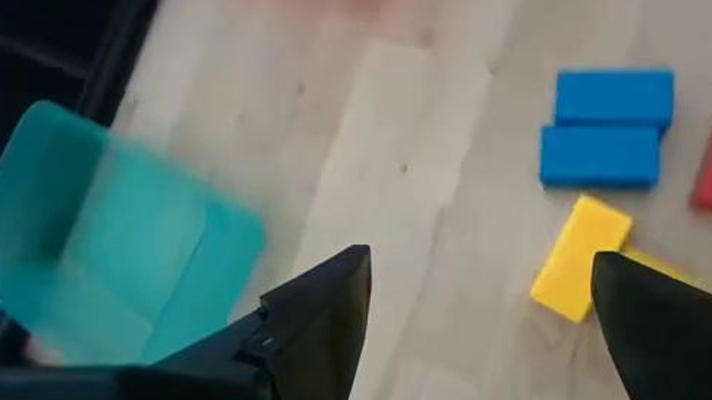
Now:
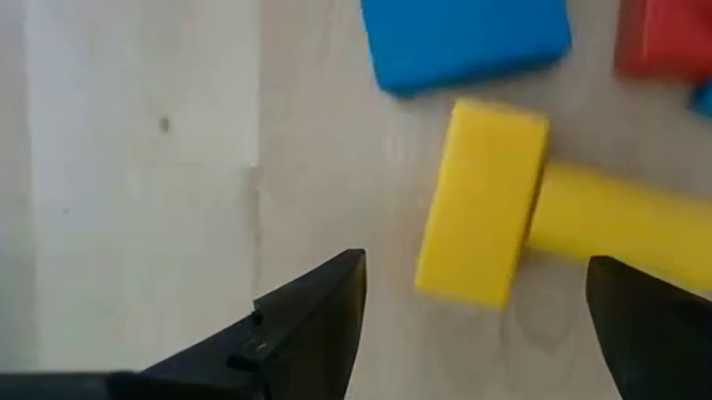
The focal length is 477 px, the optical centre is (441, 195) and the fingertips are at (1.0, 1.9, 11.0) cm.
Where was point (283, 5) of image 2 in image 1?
[494, 121]
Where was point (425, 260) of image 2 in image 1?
[538, 282]
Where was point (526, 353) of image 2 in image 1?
[587, 378]
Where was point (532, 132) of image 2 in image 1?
[621, 221]
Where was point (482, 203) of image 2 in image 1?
[581, 257]
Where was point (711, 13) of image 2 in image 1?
out of view
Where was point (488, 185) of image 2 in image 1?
[587, 248]
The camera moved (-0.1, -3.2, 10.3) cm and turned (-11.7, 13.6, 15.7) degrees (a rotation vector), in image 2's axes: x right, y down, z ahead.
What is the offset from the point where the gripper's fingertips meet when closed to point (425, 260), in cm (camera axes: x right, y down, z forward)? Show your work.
In image 1: (538, 282)
Lens distortion: small
With the camera's turn undone = (538, 282) rotated by (11.7, -13.6, -15.7) degrees = (430, 170)
Disparity in y = 170 - 260 = -90 px
Pixels from centre = 170 - 195 = -25 px
Depth = (focal length * move down - pixels from centre * move ahead) / disparity = (477 * (-3.2) - (-25) * 10.3) / (-90) = (-1526.4 - (-257.5)) / (-90) = -1268.9 / (-90) = 14.1 cm
Right of the camera = (x - centre x) * depth / focal length = (425 - 441) * 14.1 / 477 = -0.5 cm
Down from the camera = (y - centre y) * depth / focal length = (260 - 195) * 14.1 / 477 = 1.9 cm
Offset = (right, down, depth) - fingertips = (-0.5, 1.9, 14.1) - (1.0, 1.9, 11.0) = (-1.5, 0.0, 3.1) cm
Would closing now pinch that exact spot? no
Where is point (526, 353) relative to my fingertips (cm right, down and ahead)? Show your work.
In image 1: (587, 378)
Lens distortion: small
With the camera's turn undone = (587, 378) rotated by (11.7, -13.6, -15.7) degrees = (493, 241)
Disparity in y = 241 - 353 = -112 px
Pixels from centre = 241 - 195 = 46 px
Depth = (focal length * move down - pixels from centre * move ahead) / disparity = (477 * (-3.2) - 46 * 10.3) / (-112) = (-1526.4 - 473.8) / (-112) = -2000.2 / (-112) = 17.9 cm
Right of the camera = (x - centre x) * depth / focal length = (526 - 441) * 17.9 / 477 = 3.2 cm
Down from the camera = (y - centre y) * depth / focal length = (353 - 195) * 17.9 / 477 = 5.9 cm
Offset = (right, down, depth) - fingertips = (3.2, 5.9, 17.9) - (1.0, 1.9, 11.0) = (2.2, 4.0, 6.9) cm
Would closing now pinch that exact spot? no
